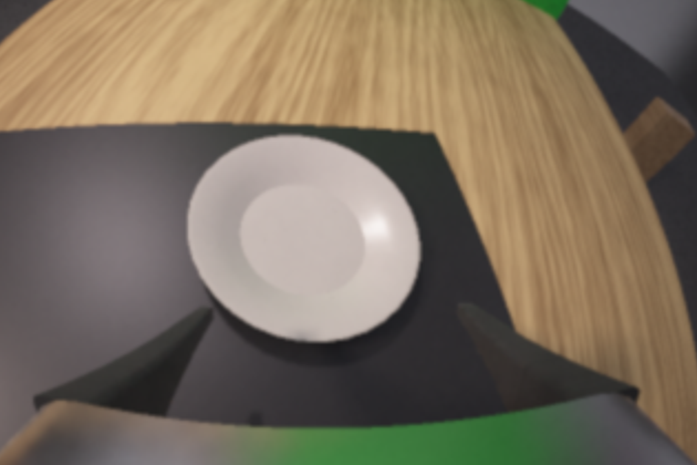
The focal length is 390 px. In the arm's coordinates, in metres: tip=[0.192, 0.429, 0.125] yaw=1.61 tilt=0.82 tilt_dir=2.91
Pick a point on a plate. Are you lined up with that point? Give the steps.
Plate: at (304, 238)
Going straight down, the gripper lands at: (300, 356)
Offset right in the picture ≈ 0.000 m
Offset up in the picture ≈ 0.081 m
Picture right, in the arm's axes = (cos(yaw), sin(yaw)) = (cos(1.61), sin(1.61)) = (-0.039, 0.999)
Picture up, in the arm's axes = (-sin(yaw), cos(yaw)) = (-0.999, -0.039)
Move = offset right × picture right + offset up × picture up = 0.000 × (-0.039, 0.999) + 0.081 × (-0.999, -0.039) = (-0.081, -0.003) m
New position = tip + move = (0.192, 0.429) + (-0.081, -0.003) = (0.111, 0.426) m
Length of the move = √((-0.081)² + (-0.003)²) = 0.081 m
Lined up (within 0.02 m)? 0.081 ≥ 0.02, so no
